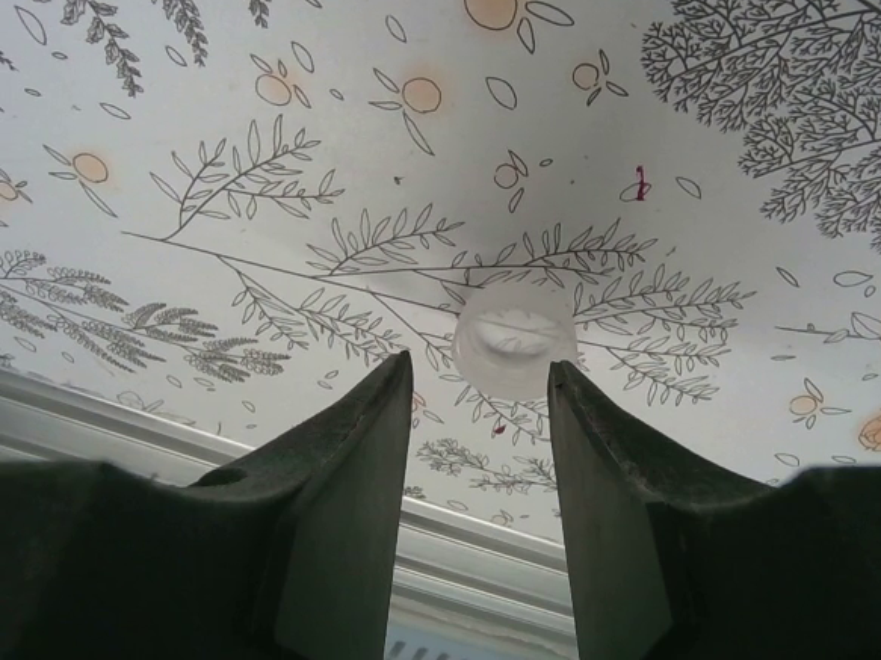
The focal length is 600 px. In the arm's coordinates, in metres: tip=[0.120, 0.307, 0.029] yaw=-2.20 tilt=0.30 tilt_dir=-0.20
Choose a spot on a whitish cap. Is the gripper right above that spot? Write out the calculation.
Whitish cap: pixel (514, 342)
Where the gripper would land: (489, 326)
Offset right in the image ≈ 0.008 m
Offset up in the image ≈ -0.006 m
Image right, in the arm's axes = (cos(yaw), sin(yaw)) = (cos(-2.20), sin(-2.20)) = (-0.589, -0.808)
Image up, in the arm's axes = (-sin(yaw), cos(yaw)) = (0.808, -0.589)
Move = offset right × image right + offset up × image up = 0.008 × (-0.589, -0.808) + (-0.006) × (0.808, -0.589) = (-0.010, -0.003) m
Target = tip + move = (0.120, 0.307) + (-0.010, -0.003) = (0.110, 0.304) m
Length of the move = √((-0.010)² + (-0.003)²) = 0.010 m
Lined up (within 0.02 m)? 0.010 < 0.02, so yes
